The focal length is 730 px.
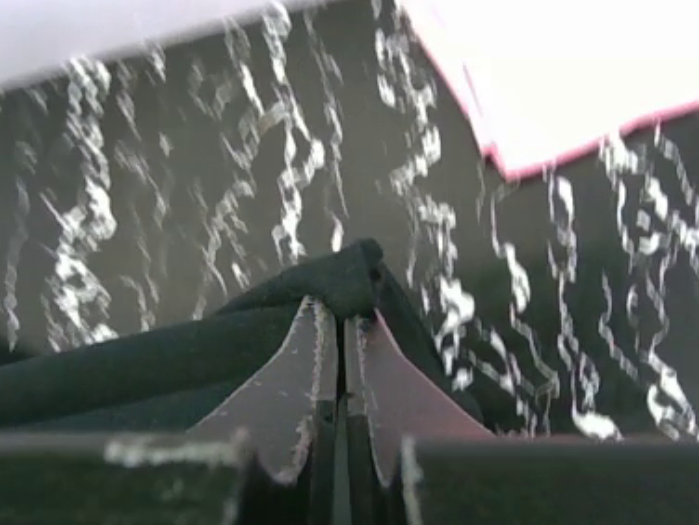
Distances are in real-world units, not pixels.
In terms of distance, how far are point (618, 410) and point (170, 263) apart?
1.308ft

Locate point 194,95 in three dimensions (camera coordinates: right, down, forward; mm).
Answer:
(-158, -170, 733)

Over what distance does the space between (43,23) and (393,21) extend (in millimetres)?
353

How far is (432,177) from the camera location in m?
0.641

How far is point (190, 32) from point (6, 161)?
0.775 feet

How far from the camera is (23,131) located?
0.767m

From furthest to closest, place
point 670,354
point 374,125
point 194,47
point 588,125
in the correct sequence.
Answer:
point 194,47
point 374,125
point 588,125
point 670,354

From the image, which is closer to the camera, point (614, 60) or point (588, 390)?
point (588, 390)

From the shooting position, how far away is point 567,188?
0.608 m

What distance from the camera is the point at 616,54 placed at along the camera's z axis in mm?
624

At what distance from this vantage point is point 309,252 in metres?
0.642

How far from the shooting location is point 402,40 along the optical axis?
2.297 feet

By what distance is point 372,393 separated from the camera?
0.308ft

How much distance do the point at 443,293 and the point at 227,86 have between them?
31.1cm

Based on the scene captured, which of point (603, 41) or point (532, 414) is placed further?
point (603, 41)

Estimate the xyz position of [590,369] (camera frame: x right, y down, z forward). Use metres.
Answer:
(0.182, 0.080, 0.555)

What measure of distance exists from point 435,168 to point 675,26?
24.2cm

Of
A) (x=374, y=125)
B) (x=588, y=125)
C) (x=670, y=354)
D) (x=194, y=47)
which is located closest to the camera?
(x=670, y=354)

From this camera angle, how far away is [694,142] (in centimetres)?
59.7

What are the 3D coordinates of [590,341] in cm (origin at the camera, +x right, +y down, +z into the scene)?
(18.5, 6.0, 56.2)

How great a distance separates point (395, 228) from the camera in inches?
24.87

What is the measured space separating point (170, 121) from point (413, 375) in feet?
2.209

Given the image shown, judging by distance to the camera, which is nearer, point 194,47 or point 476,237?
point 476,237
